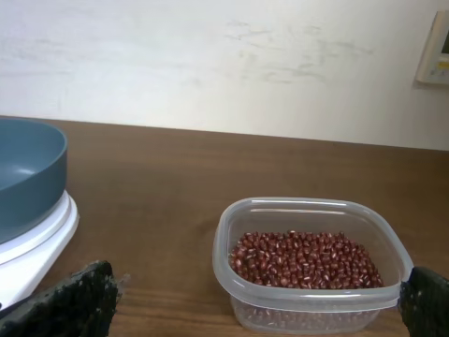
in-plane offset from the gripper's centerline to the container @ [281, 310]: right by 1 cm, then down by 12 cm
the bowl @ [15, 146] left/right of gripper: left
the scale @ [8, 267] lateral offset from jaws: left by 22 cm
